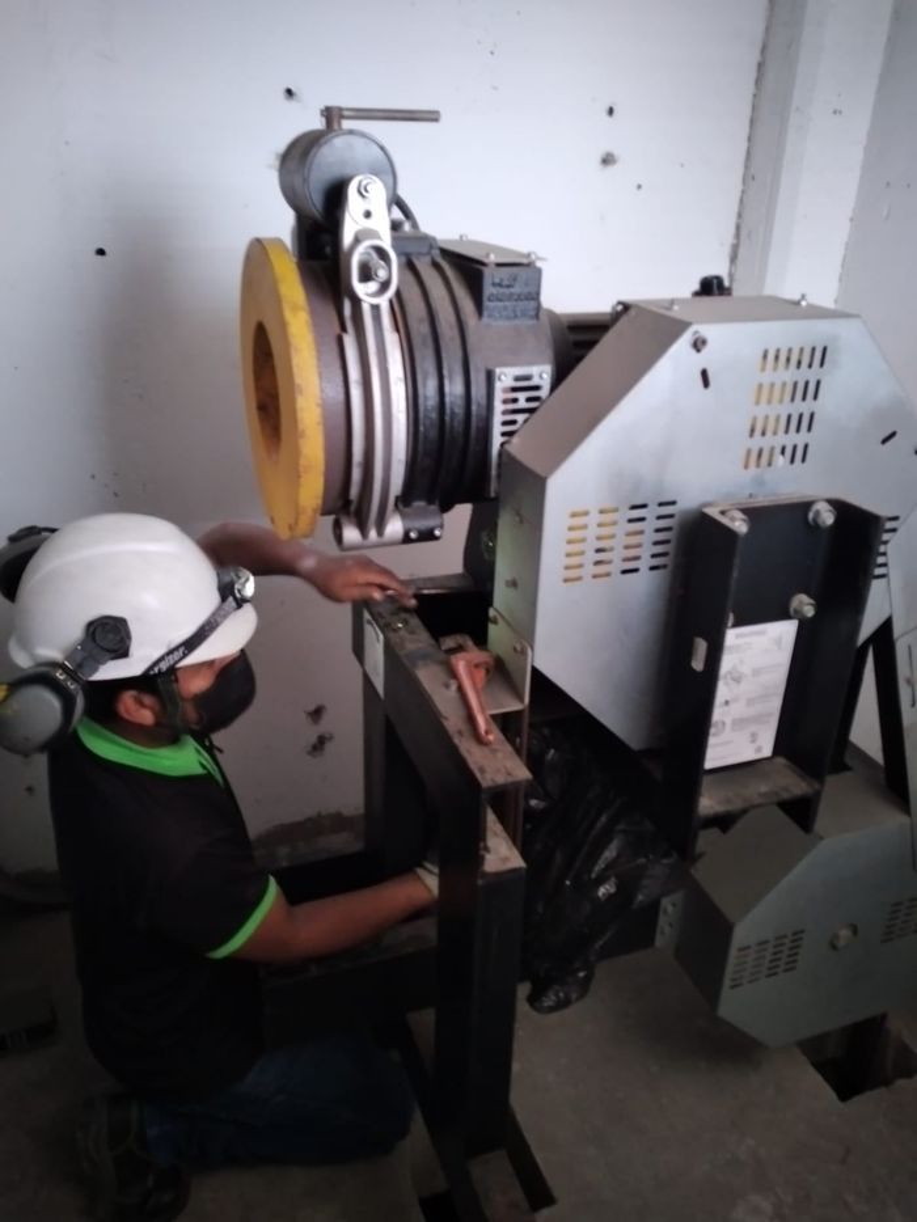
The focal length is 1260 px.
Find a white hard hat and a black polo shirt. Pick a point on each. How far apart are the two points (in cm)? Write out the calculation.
White hard hat: pixel (125, 590), depth ≈ 150.4 cm
Black polo shirt: pixel (159, 910), depth ≈ 154.9 cm
Difference across the image ≈ 39.5 cm
Depth difference = 154.9 - 150.4 = 4.5 cm
Distance = √(difference across the image² + depth difference²) = √(39.5² + 4.5²) = 39.8 cm
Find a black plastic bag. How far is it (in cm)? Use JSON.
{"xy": [583, 858], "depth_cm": 179.4}
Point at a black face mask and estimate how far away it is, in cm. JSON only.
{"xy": [210, 700], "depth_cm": 161.3}
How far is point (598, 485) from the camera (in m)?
1.341
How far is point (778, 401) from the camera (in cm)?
138.0
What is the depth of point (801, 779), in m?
1.506
